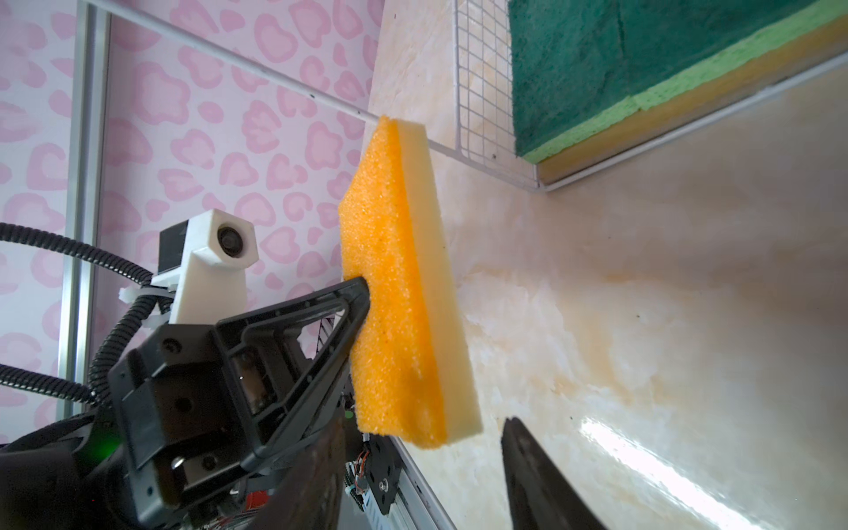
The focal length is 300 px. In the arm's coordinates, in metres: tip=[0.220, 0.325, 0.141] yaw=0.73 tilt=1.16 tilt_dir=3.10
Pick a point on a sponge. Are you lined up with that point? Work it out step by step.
Sponge: at (410, 363)
Going straight down, the gripper lands at: (430, 433)
Gap right in the image ≈ -0.007 m
Gap up in the image ≈ 0.021 m
Image right, in the arm's axes = (cos(yaw), sin(yaw)) = (cos(0.73), sin(0.73)) = (0.745, 0.667)
Image up, in the arm's axes = (-sin(yaw), cos(yaw)) = (-0.667, 0.745)
Move = gap right × image right + gap up × image up = -0.007 × (0.745, 0.667) + 0.021 × (-0.667, 0.745) = (-0.019, 0.011) m
Target = tip + move = (0.220, 0.325) + (-0.019, 0.011) = (0.201, 0.336) m
Distance to move = √((-0.019)² + 0.011²) = 0.022 m
Lined up (within 0.02 m)? 0.022 ≥ 0.02, so no
